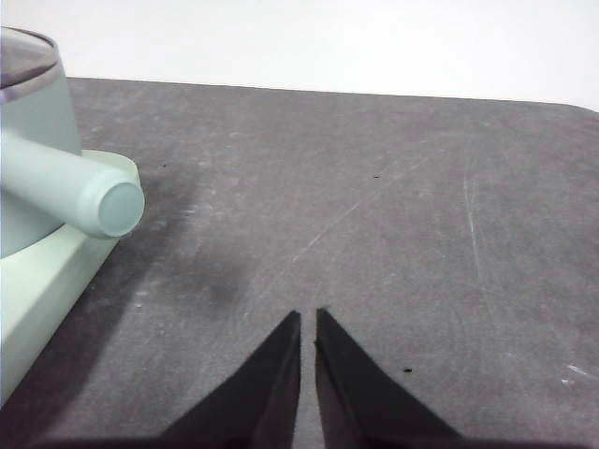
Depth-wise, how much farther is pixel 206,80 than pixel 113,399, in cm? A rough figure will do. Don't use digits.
forty-six centimetres
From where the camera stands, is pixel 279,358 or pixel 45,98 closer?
pixel 279,358
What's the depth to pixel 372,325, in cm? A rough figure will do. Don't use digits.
twenty-seven centimetres
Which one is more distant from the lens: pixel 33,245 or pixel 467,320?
pixel 467,320
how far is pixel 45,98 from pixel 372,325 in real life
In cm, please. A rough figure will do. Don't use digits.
twenty-three centimetres
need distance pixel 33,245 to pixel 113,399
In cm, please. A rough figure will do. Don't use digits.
ten centimetres
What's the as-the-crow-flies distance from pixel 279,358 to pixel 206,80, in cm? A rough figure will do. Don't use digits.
sixty-seven centimetres
